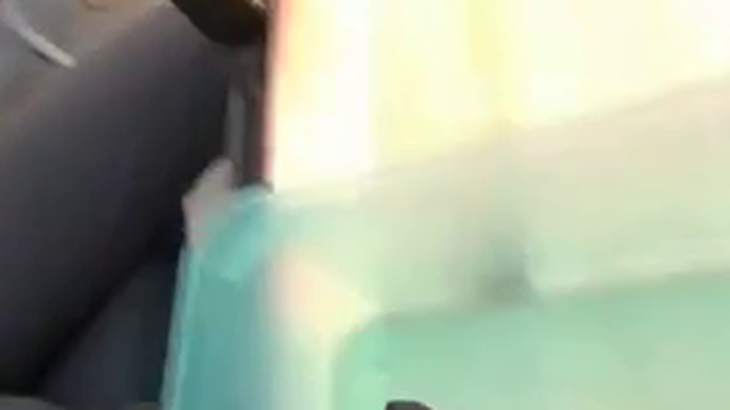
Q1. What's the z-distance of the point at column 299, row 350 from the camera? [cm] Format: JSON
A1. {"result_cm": 27.5}

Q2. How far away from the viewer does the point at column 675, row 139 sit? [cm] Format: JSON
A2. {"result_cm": 26.9}

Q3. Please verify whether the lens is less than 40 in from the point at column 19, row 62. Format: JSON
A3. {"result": false}

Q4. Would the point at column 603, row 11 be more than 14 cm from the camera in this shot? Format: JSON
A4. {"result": true}

